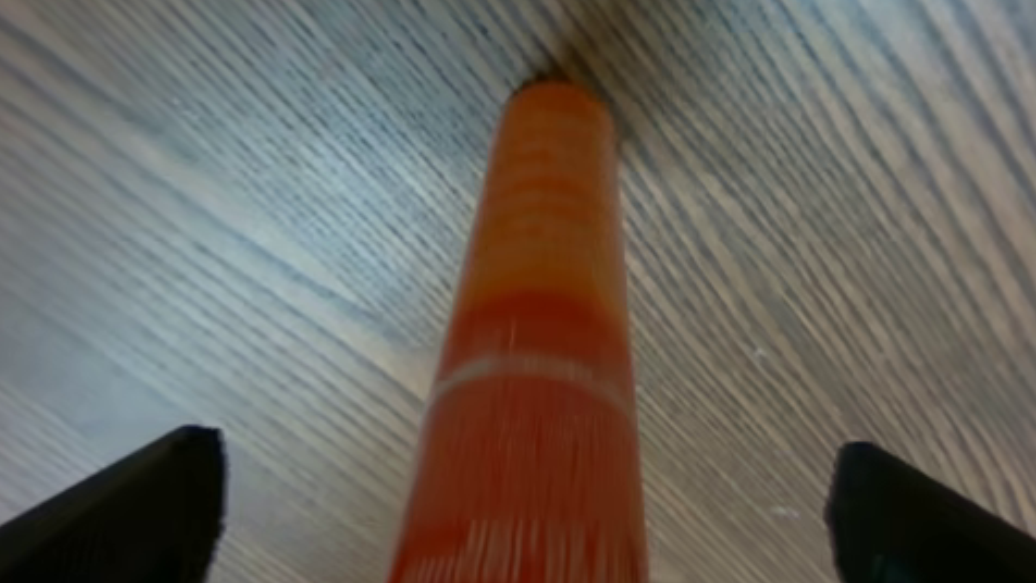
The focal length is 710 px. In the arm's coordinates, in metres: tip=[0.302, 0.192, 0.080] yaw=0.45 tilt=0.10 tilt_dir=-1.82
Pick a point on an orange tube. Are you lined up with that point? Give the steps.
Orange tube: at (525, 507)
Going straight down, the gripper lands at: (548, 178)
Offset right in the image ≈ 0.002 m
Offset up in the image ≈ 0.018 m (as if seen from straight overhead; perspective puts the point's pixel below the landing spot)
Image right, in the arm's axes = (cos(yaw), sin(yaw)) = (cos(0.45), sin(0.45)) = (0.900, 0.435)
Image up, in the arm's axes = (-sin(yaw), cos(yaw)) = (-0.435, 0.900)
Move = offset right * image right + offset up * image up = 0.002 * (0.900, 0.435) + 0.018 * (-0.435, 0.900) = (-0.006, 0.017) m
New position = tip + move = (0.302, 0.192) + (-0.006, 0.017) = (0.296, 0.209) m
Distance to move = sqrt((-0.006)^2 + 0.017^2) = 0.018 m
Lined up (within 0.02 m)? 0.018 < 0.02, so yes
